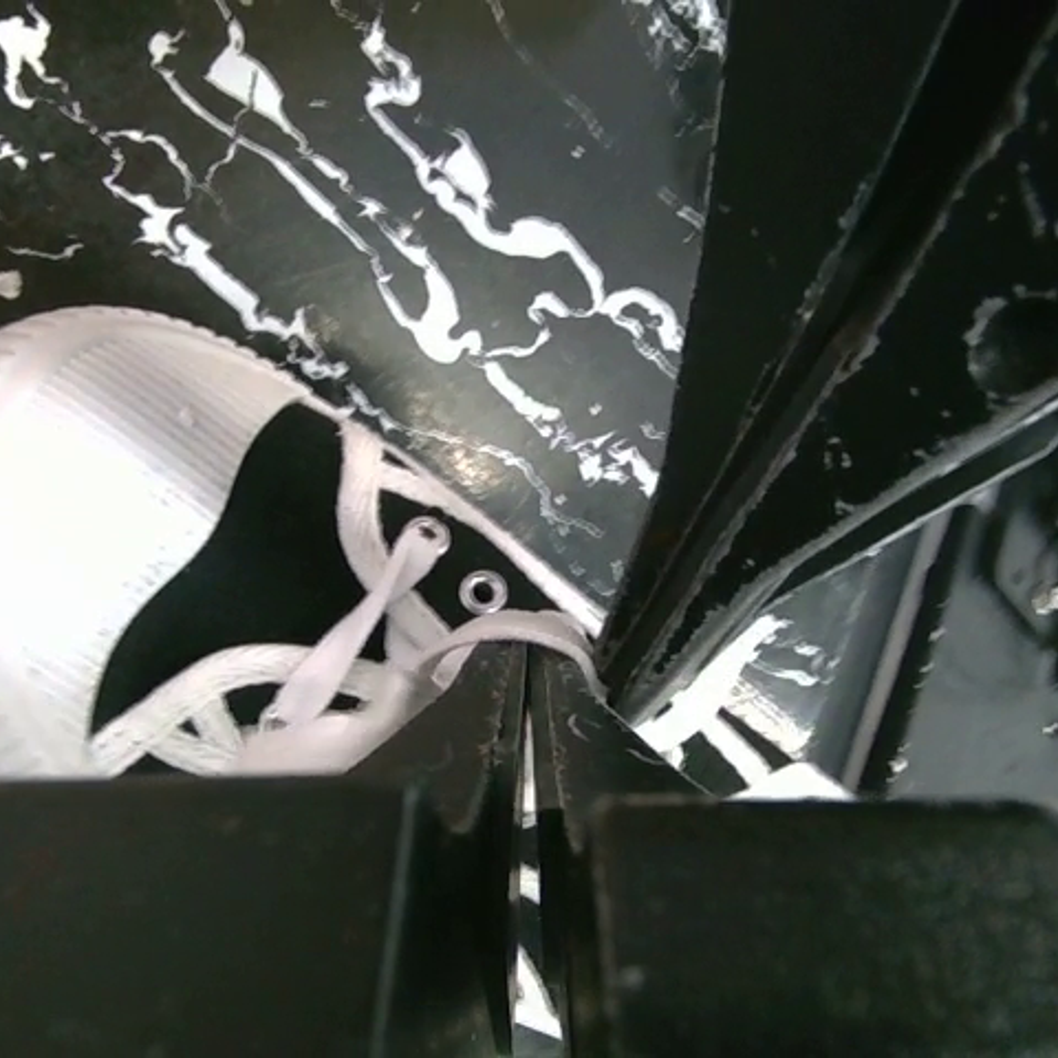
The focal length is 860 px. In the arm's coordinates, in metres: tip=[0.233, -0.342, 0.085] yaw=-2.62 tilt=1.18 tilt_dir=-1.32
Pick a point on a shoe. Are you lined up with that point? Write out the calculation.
Shoe: pixel (137, 552)
Spot straight below the gripper: (534, 648)
Error right in the image ≈ -0.061 m
Error up in the image ≈ 0.014 m
Image right, in the arm's axes = (cos(yaw), sin(yaw)) = (cos(-2.62), sin(-2.62)) = (-0.867, -0.498)
Image up, in the arm's axes = (-sin(yaw), cos(yaw)) = (0.498, -0.867)
Move = error right * image right + error up * image up = -0.061 * (-0.867, -0.498) + 0.014 * (0.498, -0.867) = (0.060, 0.018) m
New position = tip + move = (0.233, -0.342) + (0.060, 0.018) = (0.293, -0.324) m
Distance to move = sqrt(0.060^2 + 0.018^2) = 0.063 m
Lined up (within 0.02 m)? 0.063 >= 0.02, so no
